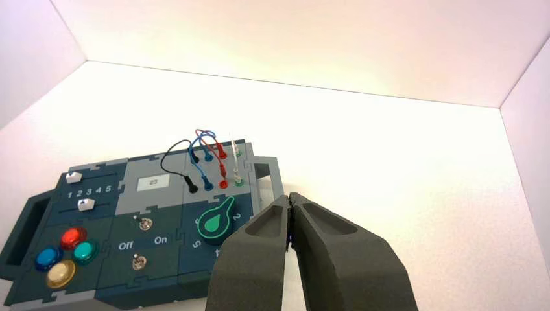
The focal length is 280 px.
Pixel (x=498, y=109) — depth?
Close to 56.7 centimetres.
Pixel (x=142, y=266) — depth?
Close to 33.5 centimetres.
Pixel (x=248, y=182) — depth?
Close to 40.4 centimetres.
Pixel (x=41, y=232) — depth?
Close to 37.8 centimetres.
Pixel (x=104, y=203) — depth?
Close to 40.1 centimetres.
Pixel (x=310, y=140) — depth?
Close to 55.2 centimetres.
